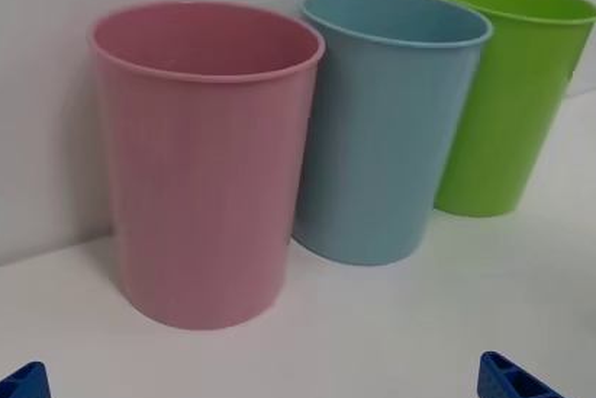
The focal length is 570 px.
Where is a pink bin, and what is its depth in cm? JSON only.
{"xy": [206, 134], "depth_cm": 36.8}
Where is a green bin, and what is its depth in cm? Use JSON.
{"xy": [531, 57], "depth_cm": 54.0}
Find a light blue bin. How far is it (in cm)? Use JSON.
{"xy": [390, 92], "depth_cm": 45.4}
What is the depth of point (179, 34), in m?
0.463
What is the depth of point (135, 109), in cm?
36.7
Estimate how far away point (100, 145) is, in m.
0.510
